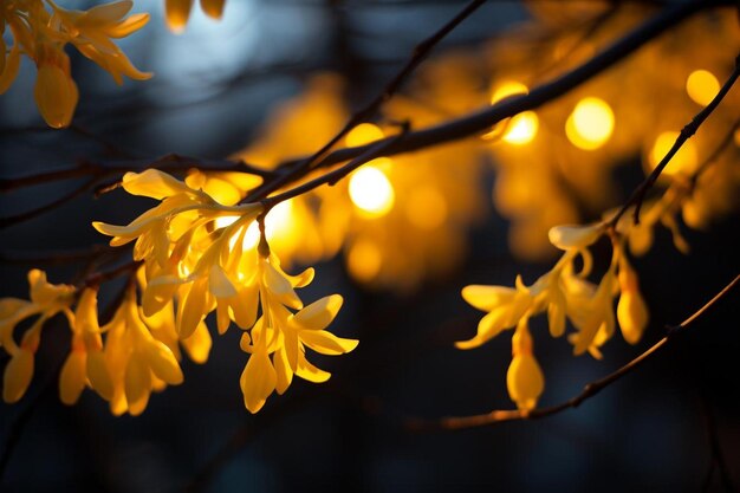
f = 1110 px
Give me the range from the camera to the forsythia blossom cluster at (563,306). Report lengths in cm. 31.1 centimetres.
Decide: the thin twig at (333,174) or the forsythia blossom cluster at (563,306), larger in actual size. The forsythia blossom cluster.
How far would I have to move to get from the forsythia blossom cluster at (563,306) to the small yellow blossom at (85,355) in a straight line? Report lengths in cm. 13.2 centimetres.
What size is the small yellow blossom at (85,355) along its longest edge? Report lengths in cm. 3.1 centimetres.
